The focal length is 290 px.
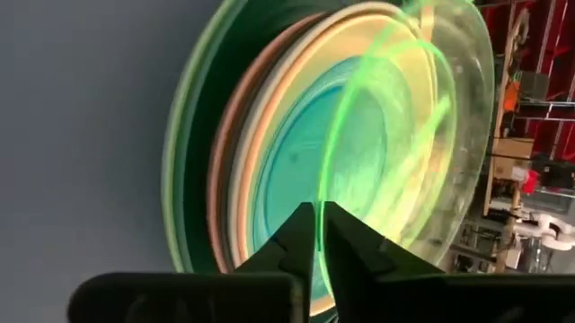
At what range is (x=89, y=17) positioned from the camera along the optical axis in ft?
0.368

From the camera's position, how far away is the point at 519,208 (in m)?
2.879

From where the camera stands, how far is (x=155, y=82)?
0.136 metres

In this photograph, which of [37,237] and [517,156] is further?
[517,156]

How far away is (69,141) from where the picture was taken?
11.4 centimetres

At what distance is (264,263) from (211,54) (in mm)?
88

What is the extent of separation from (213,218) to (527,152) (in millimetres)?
3027

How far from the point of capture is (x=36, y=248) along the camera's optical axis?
4.42 inches

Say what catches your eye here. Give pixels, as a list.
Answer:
- translucent bright green plate (422, 135)

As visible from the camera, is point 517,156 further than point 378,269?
Yes

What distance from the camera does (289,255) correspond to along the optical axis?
0.216 ft

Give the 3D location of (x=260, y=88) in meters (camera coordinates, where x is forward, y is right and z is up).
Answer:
(0.121, -0.011, 0.031)

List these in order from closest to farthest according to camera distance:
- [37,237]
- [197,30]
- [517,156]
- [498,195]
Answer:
[37,237] < [197,30] < [517,156] < [498,195]

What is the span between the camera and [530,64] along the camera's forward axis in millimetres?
3006

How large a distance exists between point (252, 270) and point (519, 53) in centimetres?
340.1

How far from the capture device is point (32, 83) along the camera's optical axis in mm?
103

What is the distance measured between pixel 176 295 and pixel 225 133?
90 mm

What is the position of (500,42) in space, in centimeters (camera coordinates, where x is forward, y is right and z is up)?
(252.5, 185.8, 106.0)
